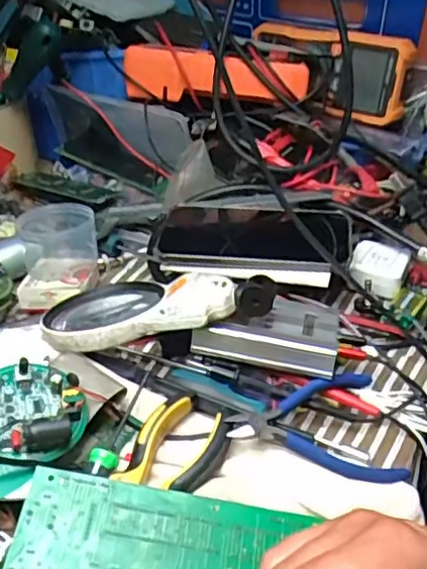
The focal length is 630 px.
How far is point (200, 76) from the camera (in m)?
0.606
